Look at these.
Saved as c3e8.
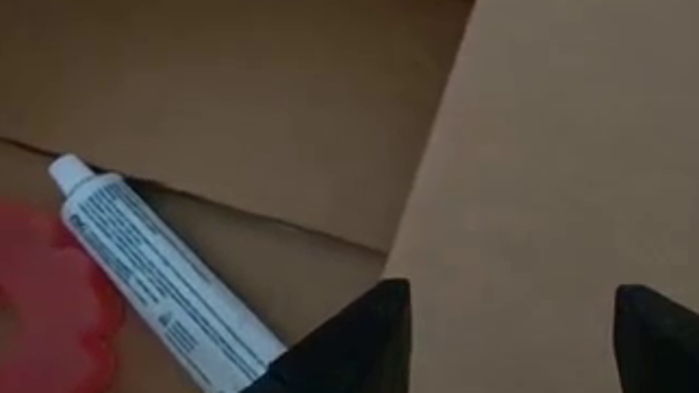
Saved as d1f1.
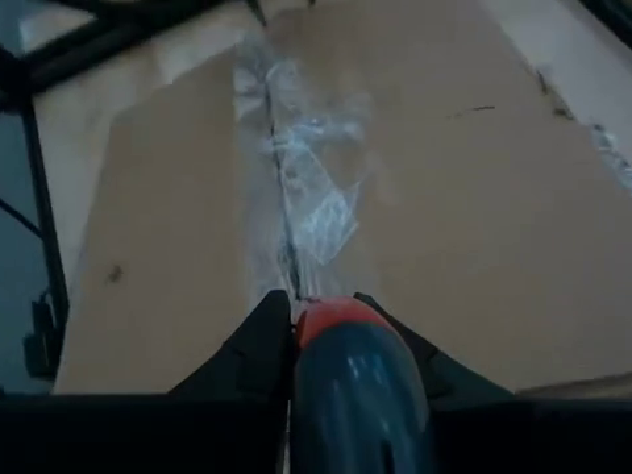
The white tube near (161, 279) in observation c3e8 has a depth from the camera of 33 centimeters.
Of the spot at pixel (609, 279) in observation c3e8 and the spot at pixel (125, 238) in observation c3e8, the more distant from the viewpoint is the spot at pixel (125, 238) in observation c3e8.
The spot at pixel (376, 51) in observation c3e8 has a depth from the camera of 37 centimeters.
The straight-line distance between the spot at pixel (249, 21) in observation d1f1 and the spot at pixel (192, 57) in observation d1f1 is 10 centimeters.
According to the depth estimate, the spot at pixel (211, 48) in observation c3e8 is 39 centimeters from the camera.
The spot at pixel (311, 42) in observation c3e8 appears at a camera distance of 38 centimeters.
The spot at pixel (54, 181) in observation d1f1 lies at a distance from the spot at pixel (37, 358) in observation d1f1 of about 26 centimeters.
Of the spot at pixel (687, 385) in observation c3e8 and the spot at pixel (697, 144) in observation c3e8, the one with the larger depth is the spot at pixel (697, 144) in observation c3e8.
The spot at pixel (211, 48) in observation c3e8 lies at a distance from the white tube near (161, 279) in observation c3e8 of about 13 centimeters.
